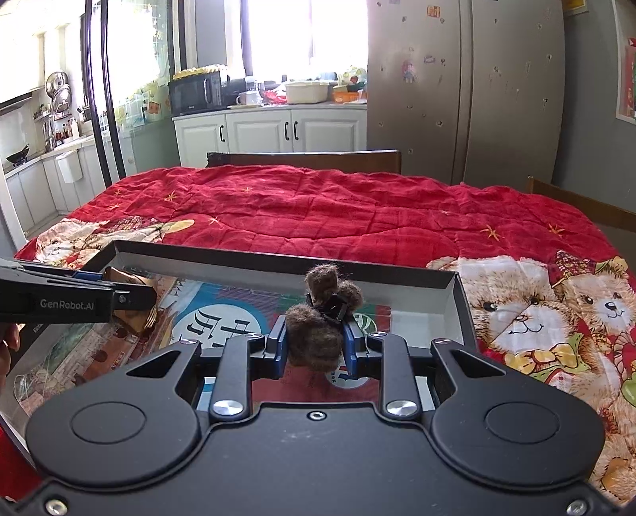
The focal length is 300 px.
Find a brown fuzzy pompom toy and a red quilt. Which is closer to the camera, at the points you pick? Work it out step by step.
Brown fuzzy pompom toy: pixel (314, 341), depth ≈ 12.0 cm
Red quilt: pixel (551, 294), depth ≈ 21.8 cm
Depths: 12.0 < 21.8
Answer: brown fuzzy pompom toy
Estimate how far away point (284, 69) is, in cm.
189.7
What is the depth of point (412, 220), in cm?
34.6
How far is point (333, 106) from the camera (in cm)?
151.5
